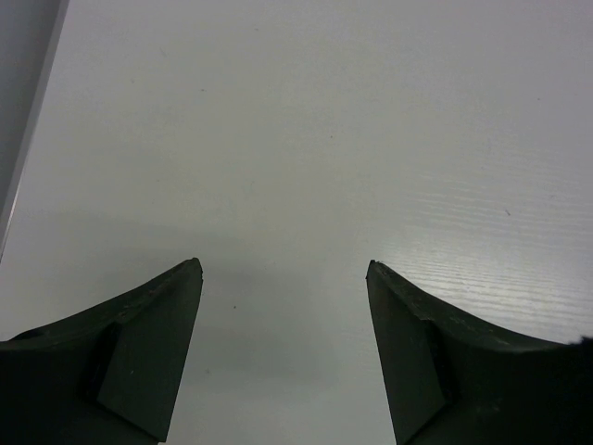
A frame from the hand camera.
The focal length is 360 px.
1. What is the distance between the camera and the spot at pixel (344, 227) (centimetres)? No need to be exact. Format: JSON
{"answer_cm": 26}
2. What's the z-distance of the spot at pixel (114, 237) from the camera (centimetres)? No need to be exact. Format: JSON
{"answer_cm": 27}
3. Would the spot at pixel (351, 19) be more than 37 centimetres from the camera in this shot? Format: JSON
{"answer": false}
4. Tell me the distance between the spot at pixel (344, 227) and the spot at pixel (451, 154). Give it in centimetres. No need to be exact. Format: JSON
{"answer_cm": 9}
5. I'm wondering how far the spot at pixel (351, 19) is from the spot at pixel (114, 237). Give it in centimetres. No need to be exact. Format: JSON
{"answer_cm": 24}
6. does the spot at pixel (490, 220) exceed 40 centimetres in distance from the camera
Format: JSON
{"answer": false}
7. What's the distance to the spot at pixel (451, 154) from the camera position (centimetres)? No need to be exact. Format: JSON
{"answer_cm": 26}
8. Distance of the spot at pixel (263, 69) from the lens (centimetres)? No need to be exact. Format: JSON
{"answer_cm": 28}
